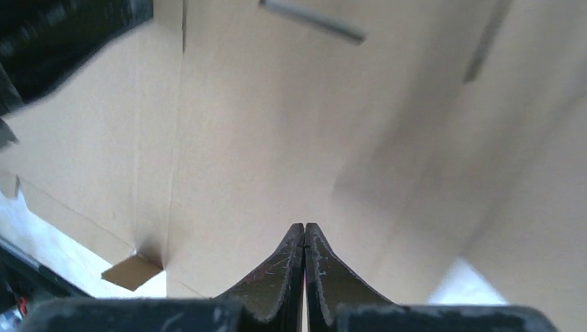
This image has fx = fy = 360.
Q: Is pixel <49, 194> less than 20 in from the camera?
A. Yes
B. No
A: A.
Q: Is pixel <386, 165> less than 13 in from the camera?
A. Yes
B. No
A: A.
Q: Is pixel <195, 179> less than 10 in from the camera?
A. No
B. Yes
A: B.
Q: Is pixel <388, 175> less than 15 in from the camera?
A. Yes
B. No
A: A.
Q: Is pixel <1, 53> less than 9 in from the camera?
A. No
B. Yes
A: B.
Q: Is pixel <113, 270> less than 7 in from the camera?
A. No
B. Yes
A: A.
